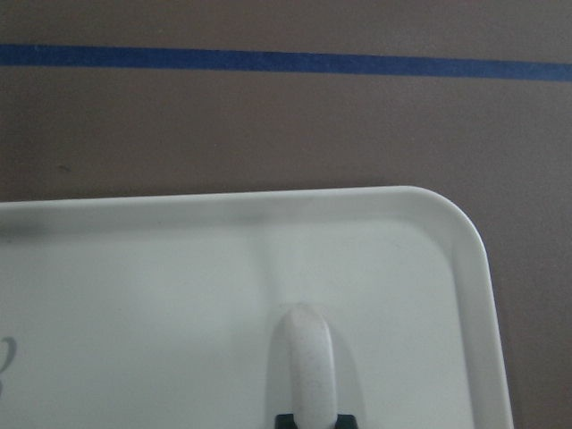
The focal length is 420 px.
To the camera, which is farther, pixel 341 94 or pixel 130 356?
pixel 341 94

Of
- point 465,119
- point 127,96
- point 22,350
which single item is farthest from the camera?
point 465,119

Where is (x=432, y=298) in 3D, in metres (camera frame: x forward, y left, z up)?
(0.177, -0.062, -0.034)

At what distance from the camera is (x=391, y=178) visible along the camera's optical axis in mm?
187

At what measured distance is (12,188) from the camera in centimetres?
16.5

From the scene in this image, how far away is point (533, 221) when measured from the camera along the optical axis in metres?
0.192

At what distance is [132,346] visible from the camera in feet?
0.518

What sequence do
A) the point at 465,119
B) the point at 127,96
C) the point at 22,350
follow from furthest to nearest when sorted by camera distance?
the point at 465,119
the point at 127,96
the point at 22,350

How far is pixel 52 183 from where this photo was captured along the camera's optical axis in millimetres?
167

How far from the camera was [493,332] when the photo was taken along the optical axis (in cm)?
17.2

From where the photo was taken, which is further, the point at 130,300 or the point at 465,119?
the point at 465,119

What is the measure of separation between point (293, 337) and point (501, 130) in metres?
0.140

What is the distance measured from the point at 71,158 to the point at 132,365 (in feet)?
0.284

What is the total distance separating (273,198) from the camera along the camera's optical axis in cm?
17.0

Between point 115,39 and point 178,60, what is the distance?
0.028m

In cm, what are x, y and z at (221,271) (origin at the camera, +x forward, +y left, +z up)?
(16.8, 2.6, -2.2)

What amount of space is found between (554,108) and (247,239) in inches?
6.52

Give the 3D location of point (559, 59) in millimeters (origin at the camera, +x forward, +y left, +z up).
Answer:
(211, -139, 81)

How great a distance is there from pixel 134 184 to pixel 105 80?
0.157 ft

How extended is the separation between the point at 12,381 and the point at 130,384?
42 mm

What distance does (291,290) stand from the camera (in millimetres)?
170

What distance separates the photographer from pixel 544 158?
199 mm

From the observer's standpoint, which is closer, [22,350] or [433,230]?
[22,350]
